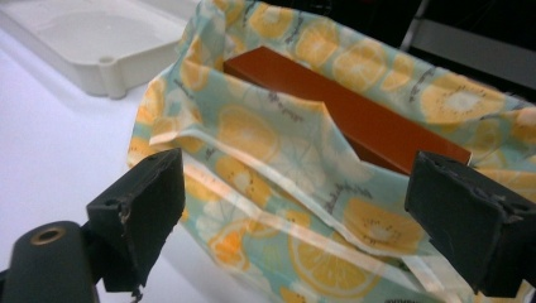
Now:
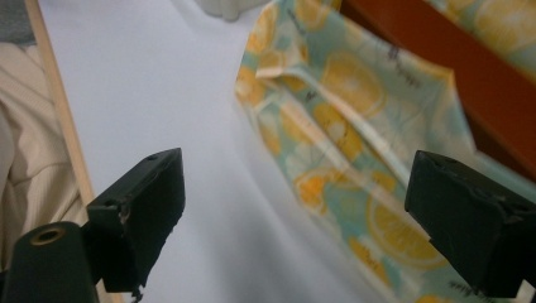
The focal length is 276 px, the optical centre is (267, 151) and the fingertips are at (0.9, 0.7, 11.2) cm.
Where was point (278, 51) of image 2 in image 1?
[170, 116]
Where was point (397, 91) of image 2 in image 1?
[287, 130]
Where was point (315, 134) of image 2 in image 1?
[221, 188]
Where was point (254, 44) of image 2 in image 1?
[145, 115]
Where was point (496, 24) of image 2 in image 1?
[347, 74]
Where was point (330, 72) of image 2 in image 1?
[225, 128]
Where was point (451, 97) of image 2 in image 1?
[329, 121]
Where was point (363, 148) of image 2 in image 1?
[271, 191]
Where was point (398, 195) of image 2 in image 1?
[316, 227]
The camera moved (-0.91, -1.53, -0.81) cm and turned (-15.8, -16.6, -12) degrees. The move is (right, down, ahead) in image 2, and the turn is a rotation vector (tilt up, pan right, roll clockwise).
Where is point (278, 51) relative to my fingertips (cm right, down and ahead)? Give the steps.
Match in image 1: (170, 116)
Lens distortion: small
Corrected for the turn = (170, 116) rotated by (15.8, 16.6, 12) degrees = (267, 26)
Disparity in y = 26 − 51 = -25 px
Pixels from centre = 26 − 151 = -125 px
Depth = (focal length × move down − pixels from centre × move ahead) / disparity = (276 × (-1.53) − (-125) × (-0.81)) / (-25) = (-422.28 − 101.25) / (-25) = -523.53 / (-25) = 20.9 cm
Right of the camera = (x − centre x) × depth / focal length = (278 − 267) × 20.9 / 276 = 0.8 cm
Down from the camera = (y − centre y) × depth / focal length = (51 − 151) × 20.9 / 276 = -7.6 cm
Offset = (right, down, depth) − fingertips = (0.8, -7.6, 20.9) − (0.9, 0.7, 11.2) = (-0.1, -8.3, 9.7) cm
Would the fingertips close on that exact spot? no
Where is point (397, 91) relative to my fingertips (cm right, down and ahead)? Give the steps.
Match in image 1: (287, 130)
Lens distortion: small
Corrected for the turn = (287, 130) rotated by (15.8, 16.6, 12) degrees = (389, 60)
Disparity in y = 60 − 91 = -31 px
Pixels from centre = 60 − 151 = -91 px
Depth = (focal length × move down − pixels from centre × move ahead) / disparity = (276 × (-1.53) − (-91) × (-0.81)) / (-31) = (-422.28 − 73.71) / (-31) = -495.99 / (-31) = 16.0 cm
Right of the camera = (x − centre x) × depth / focal length = (397 − 267) × 16.0 / 276 = 7.5 cm
Down from the camera = (y − centre y) × depth / focal length = (91 − 151) × 16.0 / 276 = -3.5 cm
Offset = (right, down, depth) − fingertips = (7.5, -3.5, 16.0) − (0.9, 0.7, 11.2) = (6.6, -4.2, 4.8) cm
Would the fingertips close on that exact spot? no
